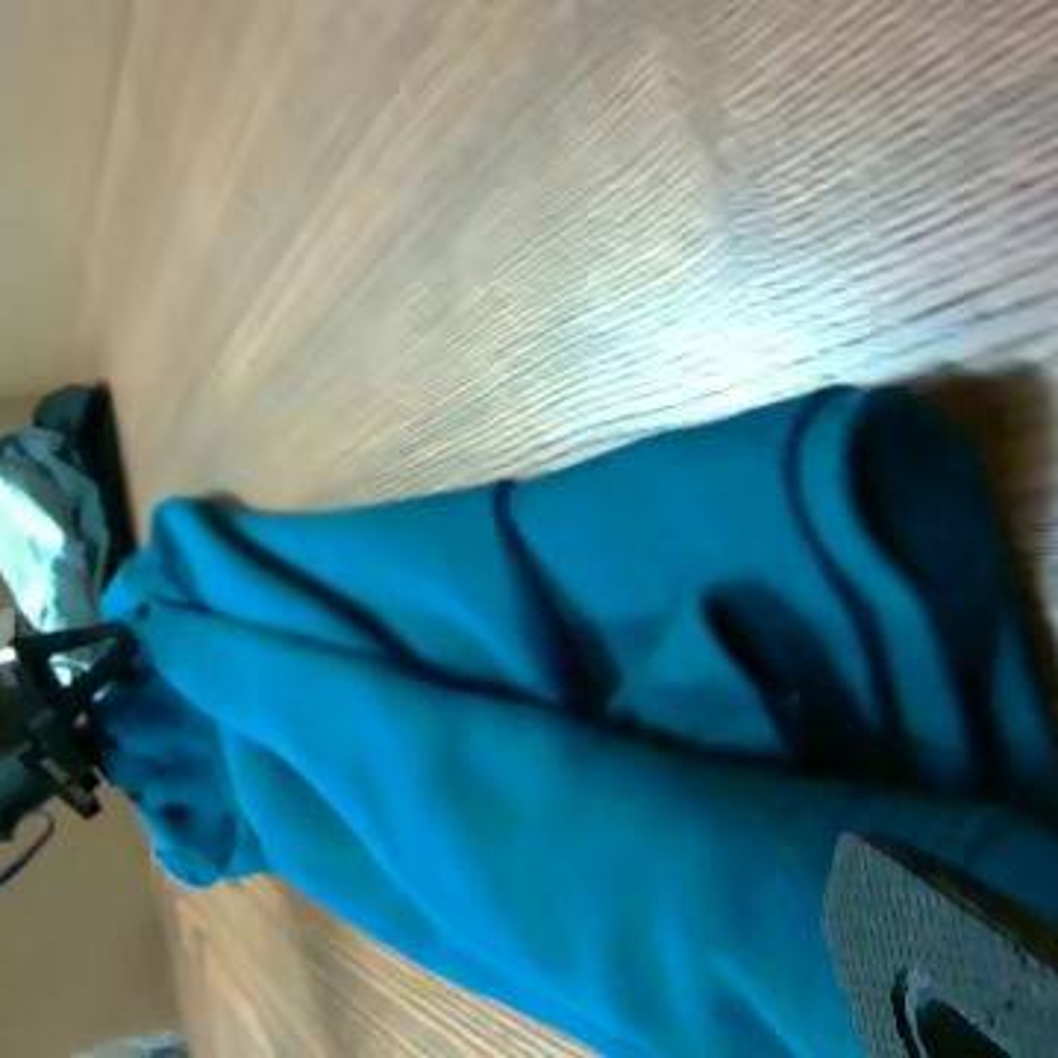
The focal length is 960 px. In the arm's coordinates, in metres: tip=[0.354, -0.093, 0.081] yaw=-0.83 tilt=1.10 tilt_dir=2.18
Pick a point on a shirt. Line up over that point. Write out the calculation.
Shirt: pixel (639, 706)
Where the gripper would land: (962, 684)
Gap right in the image: about -0.057 m
Gap up in the image: about -0.028 m
Image right, in the arm's axes = (cos(yaw), sin(yaw)) = (cos(-0.83), sin(-0.83)) = (0.675, -0.738)
Image up, in the arm's axes = (-sin(yaw), cos(yaw)) = (0.738, 0.675)
Move = gap right * image right + gap up * image up = -0.057 * (0.675, -0.738) + (-0.028) * (0.738, 0.675) = (-0.059, 0.023) m
New position = tip + move = (0.354, -0.093) + (-0.059, 0.023) = (0.295, -0.070) m
Length of the move = sqrt((-0.059)^2 + 0.023^2) = 0.063 m
Lined up to begin with (within 0.02 m)? 0.063 >= 0.02, so no
